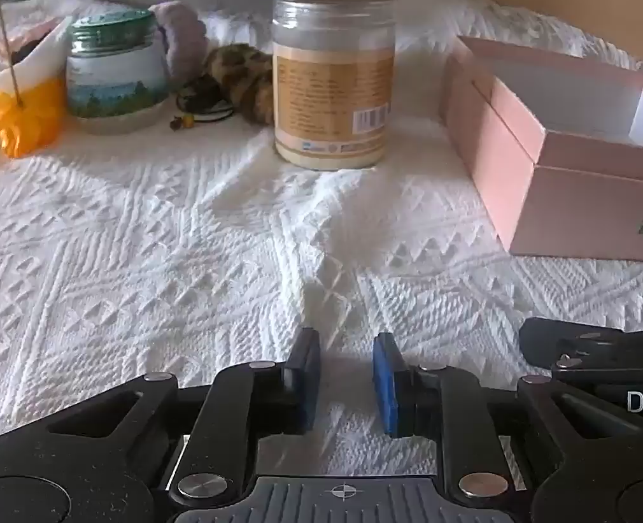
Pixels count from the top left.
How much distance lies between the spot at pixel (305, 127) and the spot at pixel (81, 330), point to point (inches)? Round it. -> 6 inches
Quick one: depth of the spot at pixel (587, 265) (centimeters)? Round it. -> 20 centimeters
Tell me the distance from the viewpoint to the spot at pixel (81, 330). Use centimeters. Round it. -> 16 centimeters
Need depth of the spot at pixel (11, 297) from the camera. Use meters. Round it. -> 0.17 meters
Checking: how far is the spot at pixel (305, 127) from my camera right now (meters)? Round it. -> 0.25 meters
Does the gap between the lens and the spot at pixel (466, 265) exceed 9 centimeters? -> yes
